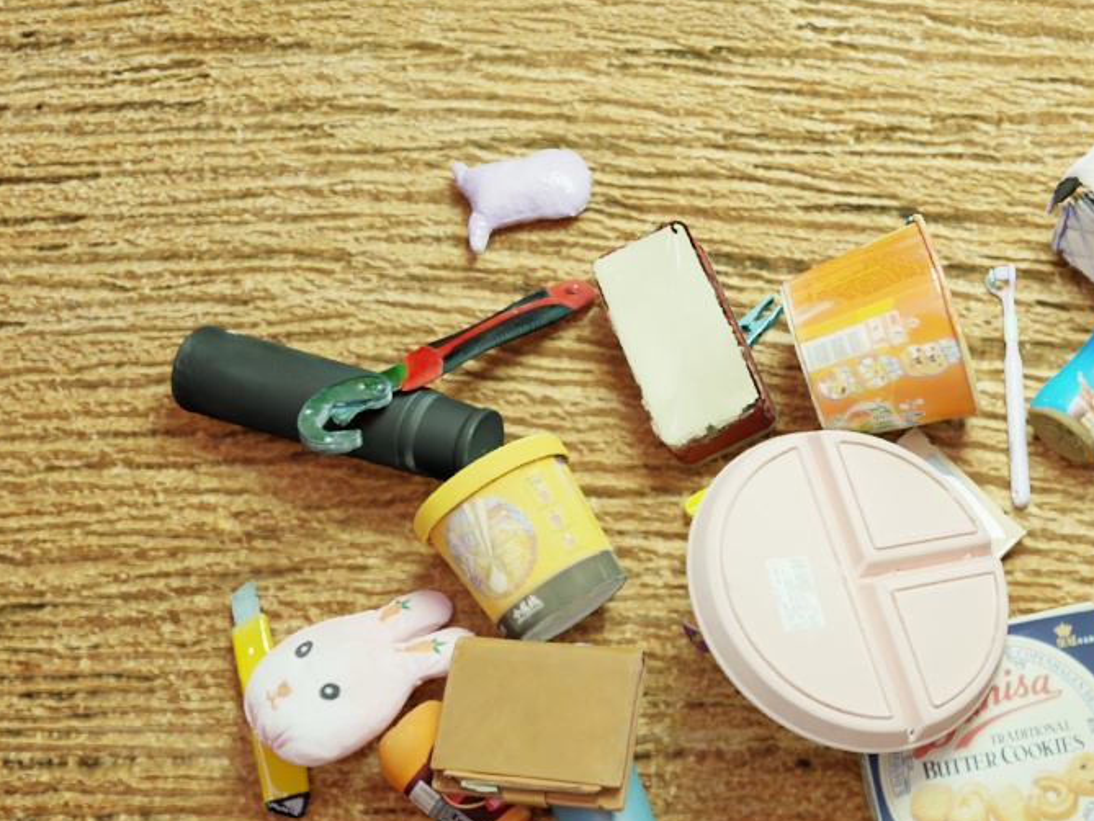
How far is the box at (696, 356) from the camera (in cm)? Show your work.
Edge pixels: (637, 239), (727, 448)
Physical span parallel to the image plane ≈ 16.8 cm
Apparent span = sqrt((727 - 637)^2 + (448 - 239)^2) = 228 px
Focal length ≈ 1500 px
Depth = focal length * physical span / apparent span = 1500 * 16.8 / 228 = 110.5 cm
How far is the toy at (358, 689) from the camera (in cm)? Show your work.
Edge pixels: (256, 737), (453, 606)
Physical span parallel to the image plane ≈ 16.4 cm
Apparent span = sqrt((453 - 256)^2 + (737 - 606)^2) = 237 px
Depth = focal length * physical span / apparent span = 1500 * 16.4 / 237 = 103.8 cm
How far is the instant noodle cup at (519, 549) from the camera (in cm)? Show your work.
Edge pixels: (472, 462), (578, 623)
Physical span parallel to the image plane ≈ 13.4 cm
Apparent span = sqrt((578 - 472)^2 + (623 - 462)^2) = 193 px
Depth = focal length * physical span / apparent span = 1500 * 13.4 / 193 = 104.1 cm
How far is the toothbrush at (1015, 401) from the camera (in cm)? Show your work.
Edge pixels: (998, 266), (1019, 509)
Physical span parallel to the image plane ≈ 18.2 cm
Apparent span = sqrt((1019 - 998)^2 + (509 - 266)^2) = 244 px
Depth = focal length * physical span / apparent span = 1500 * 18.2 / 244 = 111.9 cm
